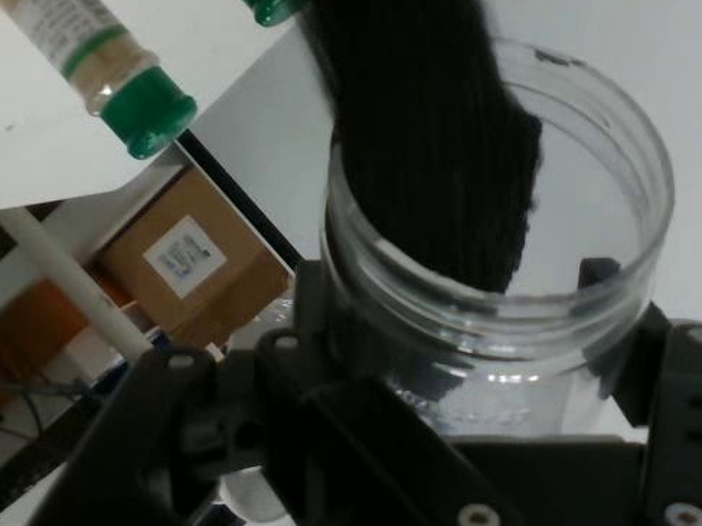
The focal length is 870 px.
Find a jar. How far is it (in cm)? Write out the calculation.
Position in the image: (123, 85)
Opposite edges: (57, 69), (114, 16)
Size in the image = √((114 - 57)² + (69 - 16)²) = 78 px
True size ≈ 3.2 cm
Distance from the camera = focal length × true size / size in the image = 870 × 3.2 / 78 = 35.7 cm
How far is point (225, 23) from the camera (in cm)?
64.3
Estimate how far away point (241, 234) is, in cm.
130.9
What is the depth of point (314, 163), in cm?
112.2
